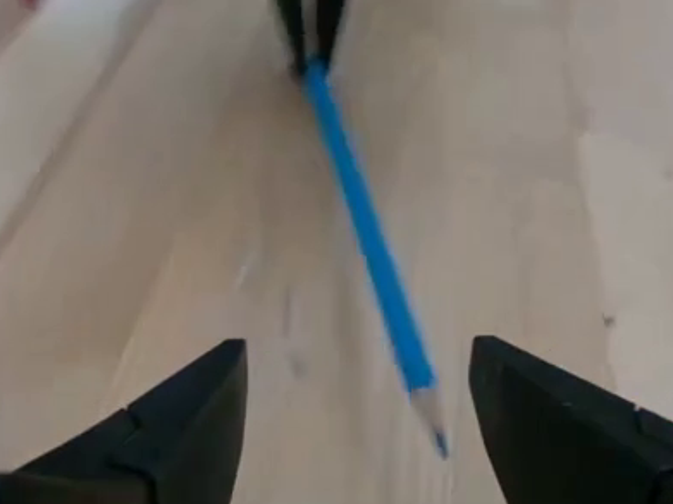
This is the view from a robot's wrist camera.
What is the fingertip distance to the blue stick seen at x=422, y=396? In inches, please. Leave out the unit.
1.8
